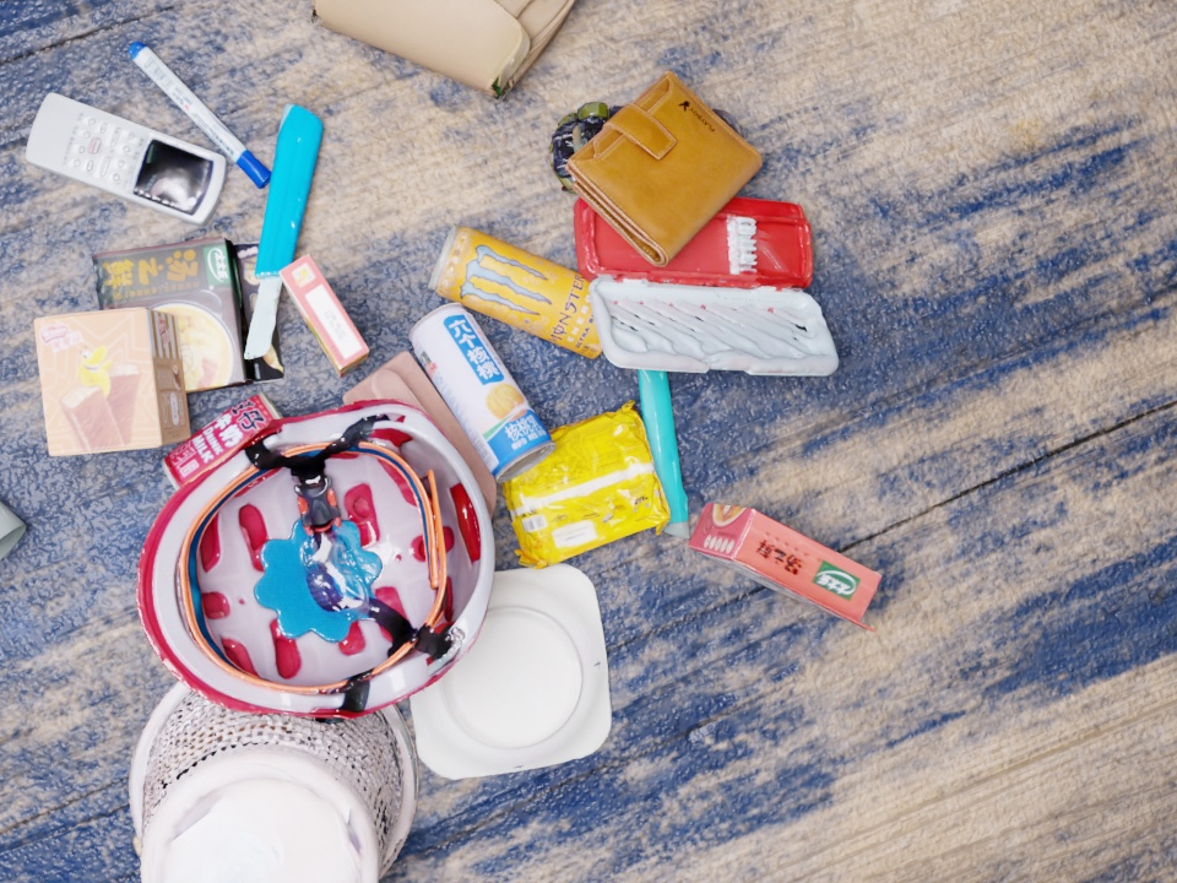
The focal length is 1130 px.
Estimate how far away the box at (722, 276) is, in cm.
86.5
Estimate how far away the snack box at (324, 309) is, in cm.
81.7
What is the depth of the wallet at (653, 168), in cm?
84.7
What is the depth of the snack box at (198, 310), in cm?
86.5
